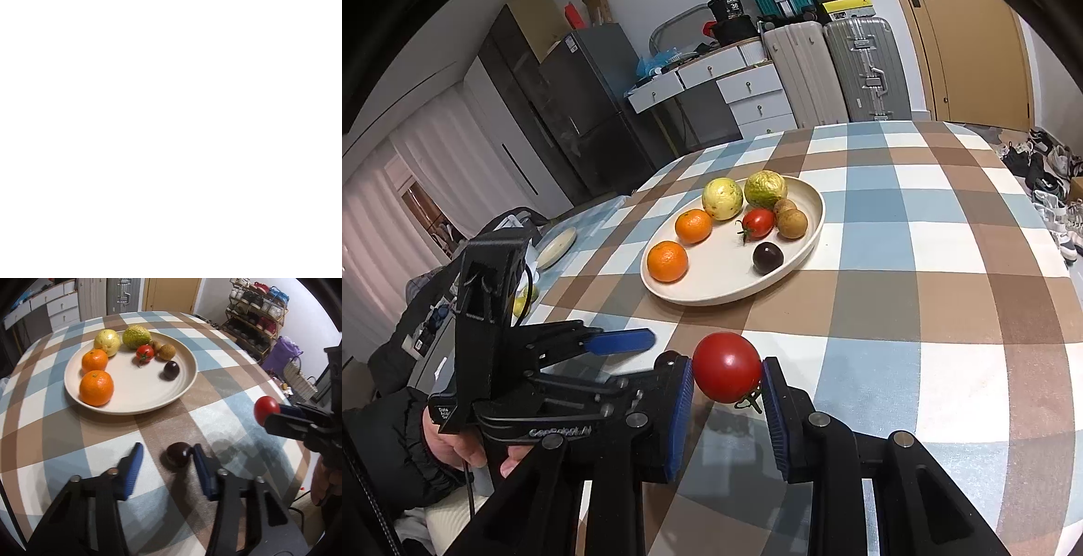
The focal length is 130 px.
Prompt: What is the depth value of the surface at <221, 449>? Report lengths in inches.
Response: about 6.4in

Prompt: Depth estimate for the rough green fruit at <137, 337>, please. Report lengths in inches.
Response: about 8.5in

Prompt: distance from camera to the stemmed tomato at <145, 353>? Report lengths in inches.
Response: about 8.1in

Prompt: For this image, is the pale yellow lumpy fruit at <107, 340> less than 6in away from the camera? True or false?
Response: false

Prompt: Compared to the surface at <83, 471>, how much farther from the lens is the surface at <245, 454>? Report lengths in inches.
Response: about 1.8in

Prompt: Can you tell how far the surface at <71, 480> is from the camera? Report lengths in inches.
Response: about 2.4in

